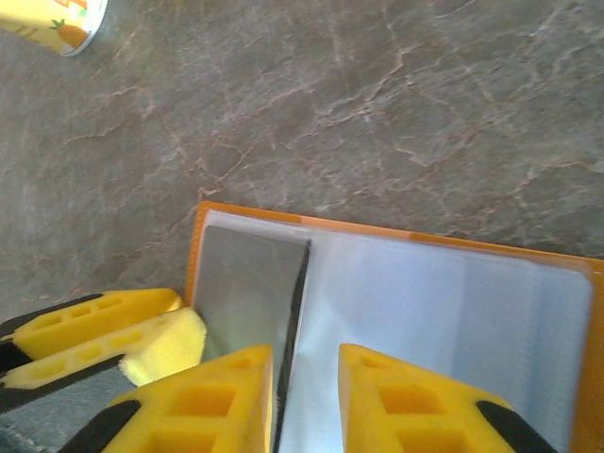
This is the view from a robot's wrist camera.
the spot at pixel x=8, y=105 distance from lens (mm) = 305
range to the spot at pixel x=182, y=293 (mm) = 179
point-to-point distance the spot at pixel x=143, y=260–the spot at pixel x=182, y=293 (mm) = 35
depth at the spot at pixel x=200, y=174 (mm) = 178
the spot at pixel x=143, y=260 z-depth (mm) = 197
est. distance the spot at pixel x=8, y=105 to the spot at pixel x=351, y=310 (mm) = 343
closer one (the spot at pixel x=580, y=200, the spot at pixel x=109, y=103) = spot at pixel x=580, y=200
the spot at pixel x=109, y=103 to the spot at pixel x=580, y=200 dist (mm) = 243
